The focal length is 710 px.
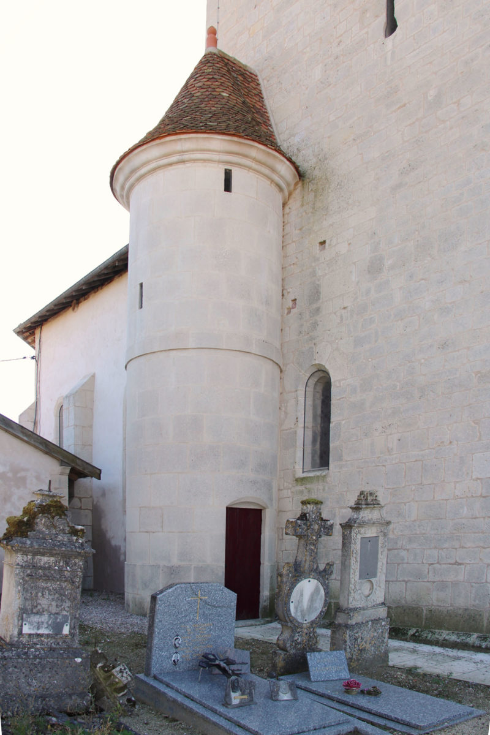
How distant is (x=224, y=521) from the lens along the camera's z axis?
421 inches

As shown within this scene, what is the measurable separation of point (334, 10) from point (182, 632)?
1056 cm

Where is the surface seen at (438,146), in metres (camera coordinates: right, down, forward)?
(2.74, -3.14, 9.99)

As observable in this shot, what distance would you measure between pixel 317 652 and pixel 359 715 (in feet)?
4.14

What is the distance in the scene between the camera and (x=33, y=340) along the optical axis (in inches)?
845

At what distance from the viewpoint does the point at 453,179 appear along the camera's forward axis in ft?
31.8

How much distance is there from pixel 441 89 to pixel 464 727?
8280 millimetres

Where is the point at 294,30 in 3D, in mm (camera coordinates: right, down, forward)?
(911, -6220, 13039)

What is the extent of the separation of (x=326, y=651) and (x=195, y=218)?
712cm

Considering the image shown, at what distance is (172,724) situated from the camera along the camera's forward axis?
18.2 feet

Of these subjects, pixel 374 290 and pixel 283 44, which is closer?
pixel 374 290

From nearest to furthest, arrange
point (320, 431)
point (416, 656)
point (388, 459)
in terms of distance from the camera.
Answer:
point (416, 656) < point (388, 459) < point (320, 431)

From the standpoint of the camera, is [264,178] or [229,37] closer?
[264,178]

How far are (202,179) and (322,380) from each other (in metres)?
3.85

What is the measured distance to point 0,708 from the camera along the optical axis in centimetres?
530

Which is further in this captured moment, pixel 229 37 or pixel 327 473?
pixel 229 37

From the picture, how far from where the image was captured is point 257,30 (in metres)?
14.0

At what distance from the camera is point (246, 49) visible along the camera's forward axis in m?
14.3

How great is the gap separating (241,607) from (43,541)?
578 centimetres

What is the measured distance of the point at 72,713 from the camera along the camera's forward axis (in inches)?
218

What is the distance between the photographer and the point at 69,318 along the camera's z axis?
1819cm

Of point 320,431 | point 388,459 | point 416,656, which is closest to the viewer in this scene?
point 416,656

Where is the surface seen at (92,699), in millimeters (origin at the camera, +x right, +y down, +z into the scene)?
(-1244, 2699, 5742)
